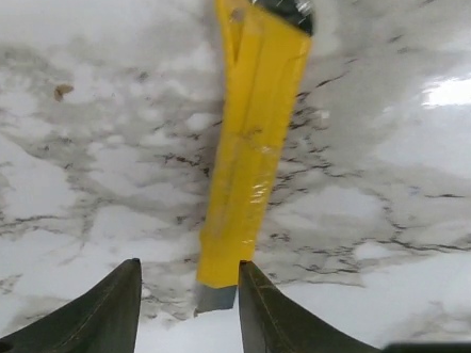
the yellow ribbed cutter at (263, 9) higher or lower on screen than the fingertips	Higher
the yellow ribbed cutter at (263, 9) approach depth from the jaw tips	49 mm
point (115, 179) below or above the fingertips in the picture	Above
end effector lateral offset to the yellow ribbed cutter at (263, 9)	Right 24 mm
